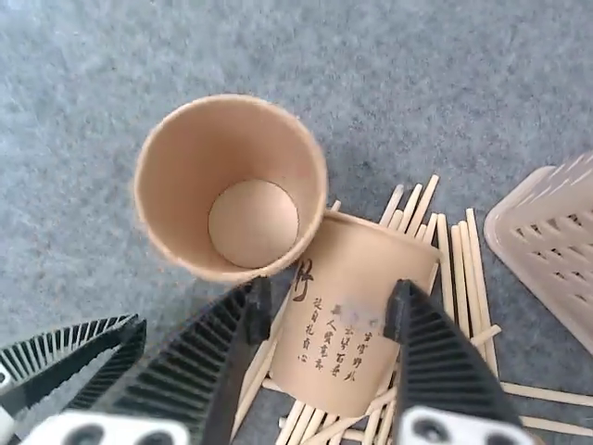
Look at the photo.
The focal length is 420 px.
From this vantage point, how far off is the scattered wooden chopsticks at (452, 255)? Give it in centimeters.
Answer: ~26.8 cm.
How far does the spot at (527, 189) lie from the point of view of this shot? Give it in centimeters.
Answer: ~25.7 cm.
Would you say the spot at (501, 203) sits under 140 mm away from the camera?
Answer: Nope.
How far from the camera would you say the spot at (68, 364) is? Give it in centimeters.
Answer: ~17.6 cm.
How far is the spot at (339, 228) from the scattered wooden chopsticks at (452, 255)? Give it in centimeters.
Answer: ~10.2 cm.
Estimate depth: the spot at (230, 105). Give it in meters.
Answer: ~0.174 m.
